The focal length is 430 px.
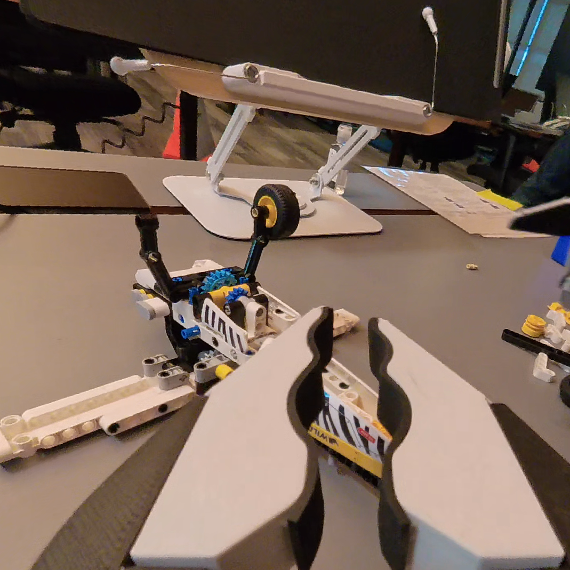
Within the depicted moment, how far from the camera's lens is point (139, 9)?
1.126 ft

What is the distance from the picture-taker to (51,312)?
30.4 centimetres

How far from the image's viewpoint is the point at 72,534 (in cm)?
6.8

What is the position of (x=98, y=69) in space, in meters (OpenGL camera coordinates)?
(-0.759, 0.902, -2.265)

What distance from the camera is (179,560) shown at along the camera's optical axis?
0.201ft

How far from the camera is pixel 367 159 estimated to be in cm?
409.3

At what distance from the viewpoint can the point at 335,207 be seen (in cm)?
57.8

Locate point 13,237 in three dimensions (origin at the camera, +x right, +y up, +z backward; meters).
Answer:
(-0.198, 0.029, -0.382)

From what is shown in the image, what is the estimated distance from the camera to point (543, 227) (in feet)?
0.599

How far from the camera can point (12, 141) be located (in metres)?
2.726

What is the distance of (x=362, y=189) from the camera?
0.692 metres

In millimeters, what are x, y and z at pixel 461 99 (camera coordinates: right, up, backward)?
(203, 200, -489)
